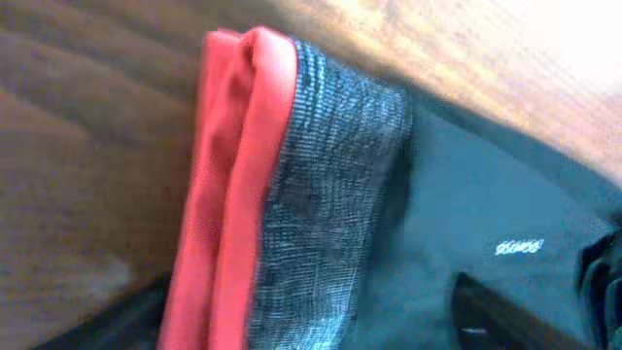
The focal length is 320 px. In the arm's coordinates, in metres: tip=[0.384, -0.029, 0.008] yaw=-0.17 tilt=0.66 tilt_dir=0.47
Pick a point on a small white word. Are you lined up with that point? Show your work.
Small white word: at (528, 246)
Spot straight below the gripper: (278, 264)
Error right in the picture: about 0.163 m
Error up in the picture: about -0.016 m, after correcting for the viewing angle (in raw pixels, the point is above the landing spot)
Picture right, in the arm's axes = (cos(yaw), sin(yaw)) = (cos(-0.17), sin(-0.17)) = (0.986, -0.169)
Picture up, in the arm's axes = (-sin(yaw), cos(yaw)) = (0.169, 0.986)
Move = error right * picture right + error up * picture up = 0.163 * (0.986, -0.169) + (-0.016) * (0.169, 0.986) = (0.158, -0.043) m
Target = tip + move = (0.384, -0.029) + (0.158, -0.043) = (0.542, -0.072) m
Distance to move = sqrt(0.158^2 + (-0.043)^2) = 0.164 m
Lined up (within 0.02 m)? 0.164 >= 0.02, so no
